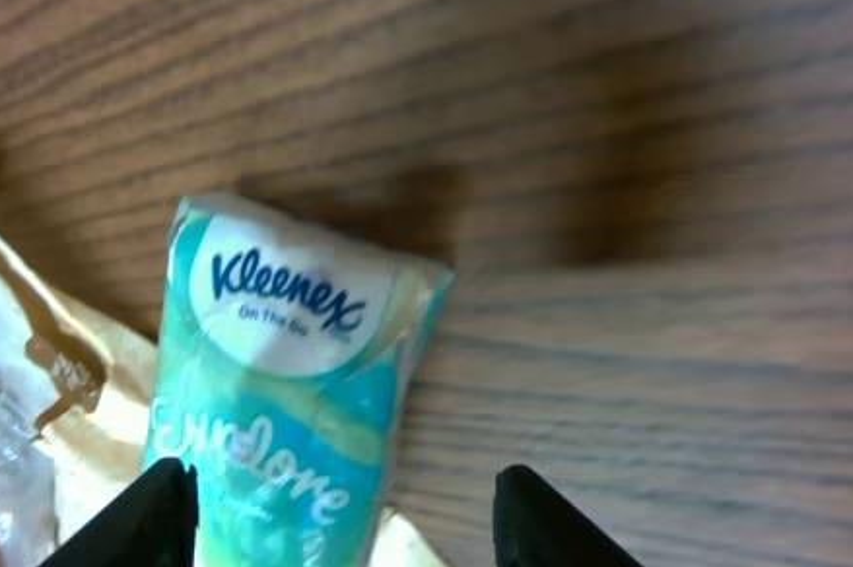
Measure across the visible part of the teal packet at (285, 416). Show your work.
Physical size ≈ 4.6 cm
Opposite edges: (158, 378), (392, 449)
Size in the image = sqrt((392 - 158)^2 + (449 - 378)^2) = 245 px
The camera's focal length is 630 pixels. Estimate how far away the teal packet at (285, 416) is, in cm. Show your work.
Depth = focal length * physical size / size in the image = 630 * 4.6 / 245 = 11.8 cm
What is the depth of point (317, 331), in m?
0.108
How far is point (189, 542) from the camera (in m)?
0.092
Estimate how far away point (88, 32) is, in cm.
14.6
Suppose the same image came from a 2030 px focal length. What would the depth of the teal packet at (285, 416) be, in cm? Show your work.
Depth = focal length * physical size / size in the image = 2030 * 4.6 / 245 = 38.1 cm
